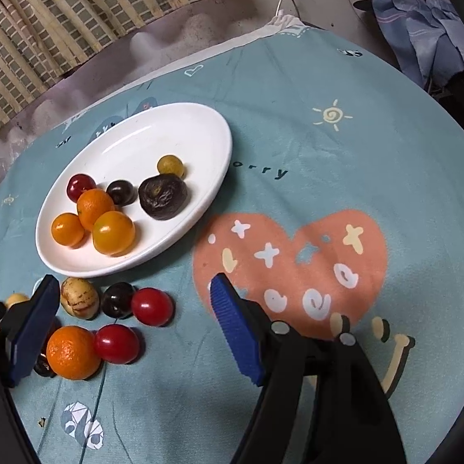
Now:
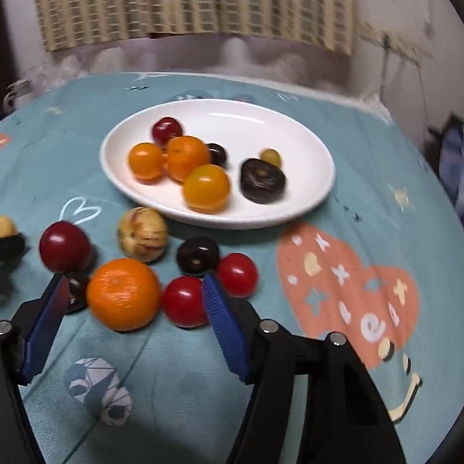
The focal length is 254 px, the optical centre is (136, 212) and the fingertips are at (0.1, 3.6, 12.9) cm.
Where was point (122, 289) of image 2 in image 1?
[61, 353]
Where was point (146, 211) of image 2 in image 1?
[68, 281]
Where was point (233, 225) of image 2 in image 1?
[142, 258]
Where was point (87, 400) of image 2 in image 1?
[76, 434]
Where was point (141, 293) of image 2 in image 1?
[73, 352]
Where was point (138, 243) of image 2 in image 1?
[73, 309]
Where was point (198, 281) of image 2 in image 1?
[117, 325]
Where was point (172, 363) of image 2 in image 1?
[123, 394]
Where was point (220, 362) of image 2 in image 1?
[156, 386]
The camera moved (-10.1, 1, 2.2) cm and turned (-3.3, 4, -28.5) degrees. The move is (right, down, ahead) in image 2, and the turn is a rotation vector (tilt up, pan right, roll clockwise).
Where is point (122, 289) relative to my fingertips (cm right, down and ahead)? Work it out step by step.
Match in image 1: (61, 353)
Lens distortion: too large to triangulate
Depth by eye: about 13.8 cm
Right of the camera: about -0.8 cm
Down from the camera: about 4.4 cm
From the fingertips = (right, down, depth) - fingertips = (-0.8, 4.4, 13.8) - (0.1, 3.6, 12.9) = (-0.9, 0.8, 0.9) cm
Between the fingers? maybe
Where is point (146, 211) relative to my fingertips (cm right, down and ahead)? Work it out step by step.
Match in image 1: (68, 281)
Lens distortion: small
Without the rotation = (68, 281) rotated by (3.3, -4, 28.5) degrees = (28, 222)
Disparity in x = 28 - 146 = -118 px
Pixels from centre = 28 - 136 = -108 px
Depth = (focal length * move right - pixels from centre * move ahead) / disparity = (254 * (-10.1) - (-108) * 2.2) / (-118) = (-2565.4 - (-237.6)) / (-118) = -2327.8 / (-118) = 19.7 cm
Right of the camera = (x - centre x) * depth / focal length = (146 - 136) * 19.7 / 254 = 0.8 cm
Down from the camera = (y - centre y) * depth / focal length = (211 - 212) * 19.7 / 254 = -0.1 cm
From the fingertips = (right, down, depth) - fingertips = (0.8, -0.1, 19.7) - (0.1, 3.6, 12.9) = (0.7, -3.7, 6.8) cm
Between the fingers? no
